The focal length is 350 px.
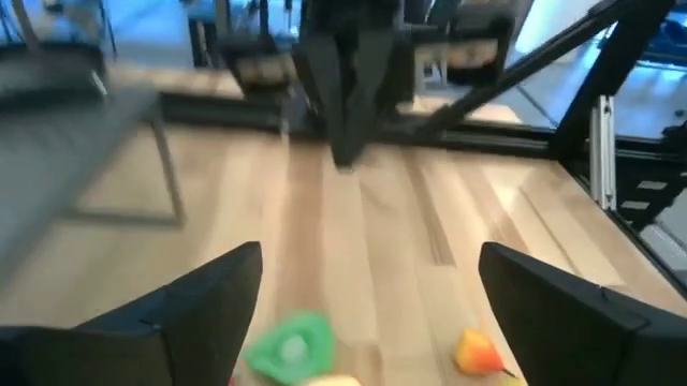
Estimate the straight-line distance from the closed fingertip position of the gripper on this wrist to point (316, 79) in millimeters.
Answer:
130

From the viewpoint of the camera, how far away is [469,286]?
322 mm

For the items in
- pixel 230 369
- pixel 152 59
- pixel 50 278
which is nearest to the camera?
pixel 230 369

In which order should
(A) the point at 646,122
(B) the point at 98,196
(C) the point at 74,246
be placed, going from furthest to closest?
(A) the point at 646,122, (B) the point at 98,196, (C) the point at 74,246

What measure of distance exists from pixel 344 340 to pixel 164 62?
109.28 inches

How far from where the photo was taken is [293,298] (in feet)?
0.950

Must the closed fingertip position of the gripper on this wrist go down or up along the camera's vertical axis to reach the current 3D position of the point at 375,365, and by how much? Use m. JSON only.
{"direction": "down", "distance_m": 0.105}

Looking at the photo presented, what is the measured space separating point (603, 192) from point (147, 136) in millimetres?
594

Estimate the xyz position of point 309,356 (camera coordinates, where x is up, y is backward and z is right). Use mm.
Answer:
(-106, -228, -24)

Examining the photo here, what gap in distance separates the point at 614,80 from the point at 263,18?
253.3 centimetres

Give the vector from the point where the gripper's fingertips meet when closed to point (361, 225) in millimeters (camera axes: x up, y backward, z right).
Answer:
(-12, -256, 6)

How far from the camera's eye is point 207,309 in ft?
0.231

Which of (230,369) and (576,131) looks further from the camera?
(576,131)

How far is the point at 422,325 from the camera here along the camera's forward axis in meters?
0.285

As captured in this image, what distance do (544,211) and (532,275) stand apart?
39.7 centimetres

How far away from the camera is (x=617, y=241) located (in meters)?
0.399

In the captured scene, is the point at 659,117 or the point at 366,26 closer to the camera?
the point at 366,26

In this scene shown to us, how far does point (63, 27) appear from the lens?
2.337m

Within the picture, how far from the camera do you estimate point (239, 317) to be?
8.7cm

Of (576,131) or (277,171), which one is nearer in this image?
(277,171)

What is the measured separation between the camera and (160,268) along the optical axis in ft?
0.967

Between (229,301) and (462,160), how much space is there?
46.3 centimetres

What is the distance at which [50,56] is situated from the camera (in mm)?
366

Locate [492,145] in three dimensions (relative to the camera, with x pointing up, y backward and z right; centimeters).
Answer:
(7.6, -51.1, 21.6)

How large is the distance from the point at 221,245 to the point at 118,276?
0.084m

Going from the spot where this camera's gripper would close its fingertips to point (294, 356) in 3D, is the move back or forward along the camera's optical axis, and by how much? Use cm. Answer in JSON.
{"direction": "forward", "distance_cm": 12.2}

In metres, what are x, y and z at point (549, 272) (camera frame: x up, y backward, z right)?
(-0.018, -0.082, 0.048)
